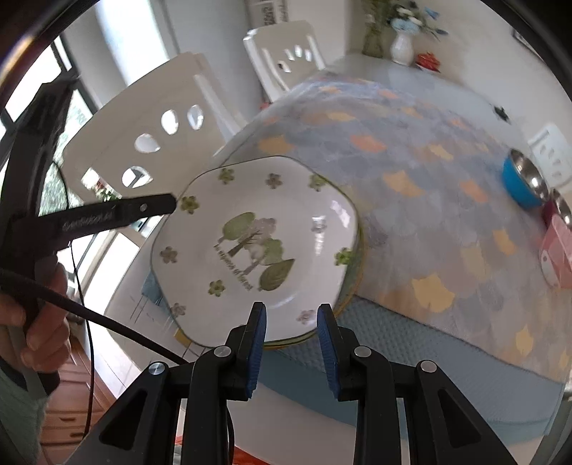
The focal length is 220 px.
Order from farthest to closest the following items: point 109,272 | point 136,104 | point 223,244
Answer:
point 109,272, point 136,104, point 223,244

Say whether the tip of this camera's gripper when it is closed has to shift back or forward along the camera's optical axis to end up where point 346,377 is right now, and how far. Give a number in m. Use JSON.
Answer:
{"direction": "back", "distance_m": 0.059}

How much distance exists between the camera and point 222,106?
389mm

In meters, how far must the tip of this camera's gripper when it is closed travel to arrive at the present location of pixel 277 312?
0.048

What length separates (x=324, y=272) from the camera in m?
0.178

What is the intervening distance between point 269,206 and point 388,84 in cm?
53.9

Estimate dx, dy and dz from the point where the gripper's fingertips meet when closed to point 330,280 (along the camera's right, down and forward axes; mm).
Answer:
(32, -16, 39)

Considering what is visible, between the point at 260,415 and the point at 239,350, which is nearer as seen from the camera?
the point at 239,350

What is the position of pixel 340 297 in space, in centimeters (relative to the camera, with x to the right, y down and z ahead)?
(4.0, 3.3, 16.1)

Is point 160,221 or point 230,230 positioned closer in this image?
point 230,230

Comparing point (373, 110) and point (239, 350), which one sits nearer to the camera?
point (239, 350)

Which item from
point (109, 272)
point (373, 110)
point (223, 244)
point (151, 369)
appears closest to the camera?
point (151, 369)

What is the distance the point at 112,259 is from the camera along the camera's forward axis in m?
1.215

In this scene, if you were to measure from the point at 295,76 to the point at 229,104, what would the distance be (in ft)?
0.921

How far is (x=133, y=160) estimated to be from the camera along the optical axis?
0.919ft

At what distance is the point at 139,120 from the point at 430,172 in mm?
476

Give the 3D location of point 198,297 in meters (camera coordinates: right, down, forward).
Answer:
(-0.081, 0.039, 0.188)

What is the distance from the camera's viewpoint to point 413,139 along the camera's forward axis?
0.301 metres

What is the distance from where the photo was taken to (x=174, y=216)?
0.674ft

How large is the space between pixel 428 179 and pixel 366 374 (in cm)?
30.0

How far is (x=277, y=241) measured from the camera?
21.1cm

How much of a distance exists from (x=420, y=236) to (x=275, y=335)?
0.194 metres

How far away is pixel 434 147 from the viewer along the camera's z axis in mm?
291

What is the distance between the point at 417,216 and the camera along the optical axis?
0.766ft

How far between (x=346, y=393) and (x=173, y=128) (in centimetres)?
45.1

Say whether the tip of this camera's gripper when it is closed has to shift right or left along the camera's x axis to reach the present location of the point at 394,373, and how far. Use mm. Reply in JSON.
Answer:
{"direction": "right", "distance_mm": 40}

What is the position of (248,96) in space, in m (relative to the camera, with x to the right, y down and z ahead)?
(-0.222, -0.899, 1.016)
